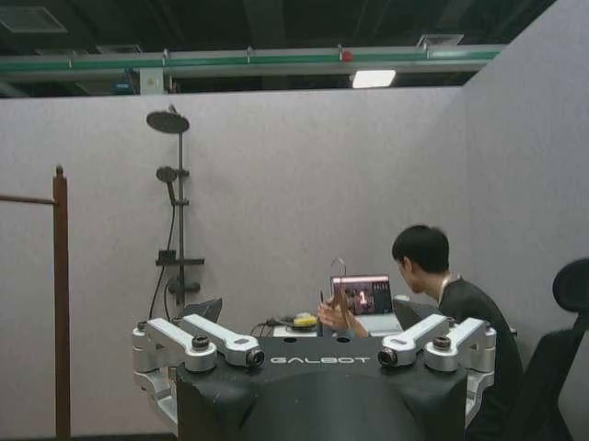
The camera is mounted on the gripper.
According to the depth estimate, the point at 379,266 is 2.24 m from the camera.
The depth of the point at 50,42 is 4.28 m.
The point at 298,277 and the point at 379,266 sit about 0.51 m from each other.
